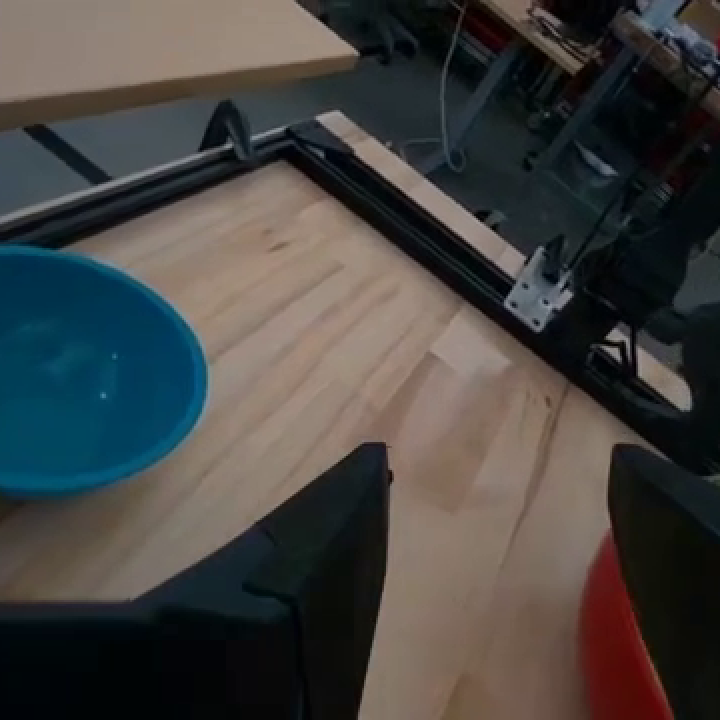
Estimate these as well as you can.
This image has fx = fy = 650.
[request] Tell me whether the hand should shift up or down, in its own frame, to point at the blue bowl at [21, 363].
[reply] Down.
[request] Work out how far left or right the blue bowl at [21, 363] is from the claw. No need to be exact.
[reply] Left: 25cm.
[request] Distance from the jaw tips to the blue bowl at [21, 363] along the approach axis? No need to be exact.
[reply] 24cm.
